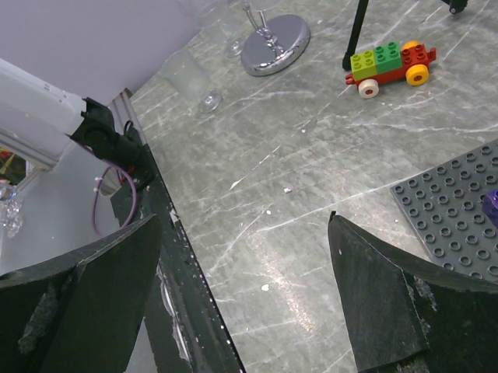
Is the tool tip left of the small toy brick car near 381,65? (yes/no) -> yes
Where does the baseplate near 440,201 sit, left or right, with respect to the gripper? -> right
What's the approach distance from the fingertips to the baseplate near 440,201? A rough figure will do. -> 11 centimeters
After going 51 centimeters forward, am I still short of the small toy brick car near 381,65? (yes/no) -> no
